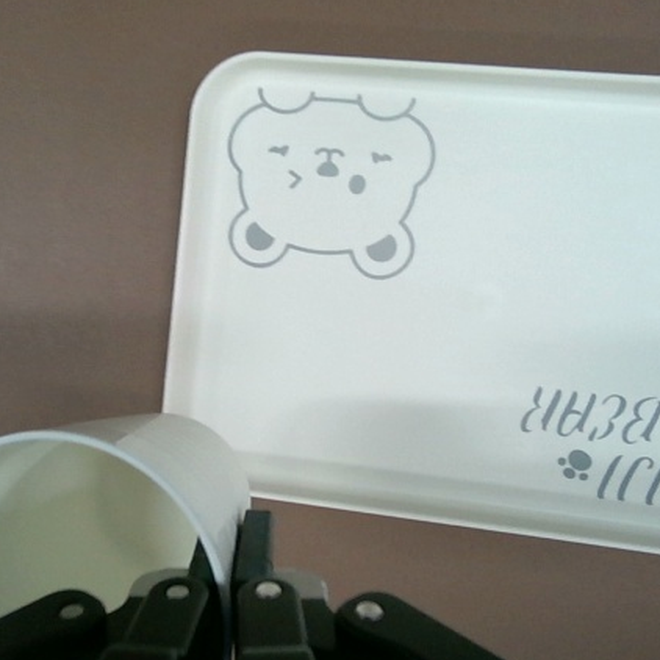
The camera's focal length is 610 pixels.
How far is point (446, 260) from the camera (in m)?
0.30
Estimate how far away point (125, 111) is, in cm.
32.0
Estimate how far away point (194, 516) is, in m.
0.12
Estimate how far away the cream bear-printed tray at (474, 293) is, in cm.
29.7
